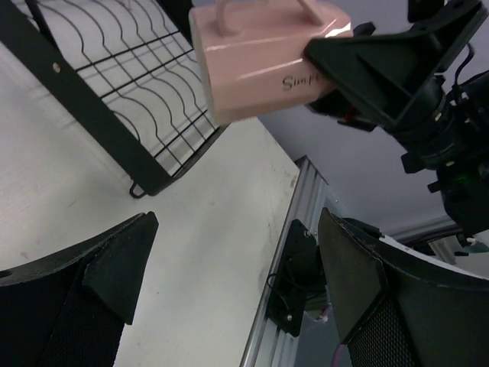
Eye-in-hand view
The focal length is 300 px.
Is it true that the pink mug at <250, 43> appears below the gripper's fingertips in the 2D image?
no
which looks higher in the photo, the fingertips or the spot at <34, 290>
the fingertips
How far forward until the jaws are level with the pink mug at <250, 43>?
roughly 11.3 cm
